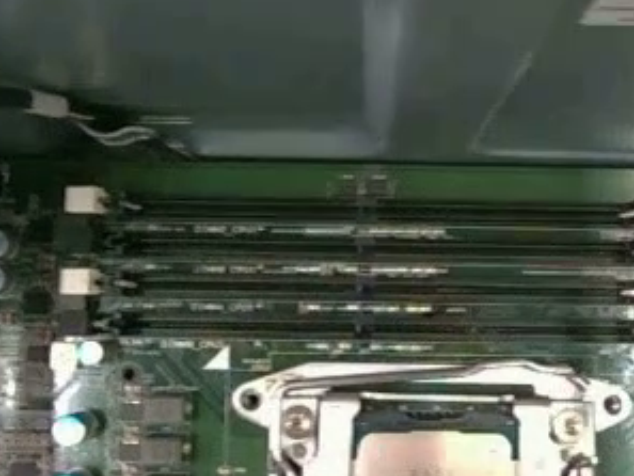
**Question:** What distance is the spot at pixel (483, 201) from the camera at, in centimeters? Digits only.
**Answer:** 22.5

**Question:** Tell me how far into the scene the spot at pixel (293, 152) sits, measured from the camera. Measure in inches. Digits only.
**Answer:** 8.9

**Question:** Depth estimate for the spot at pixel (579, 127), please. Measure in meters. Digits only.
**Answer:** 0.186

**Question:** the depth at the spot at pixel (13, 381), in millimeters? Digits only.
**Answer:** 228

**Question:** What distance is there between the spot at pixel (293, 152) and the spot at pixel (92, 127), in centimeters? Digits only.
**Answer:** 5.2

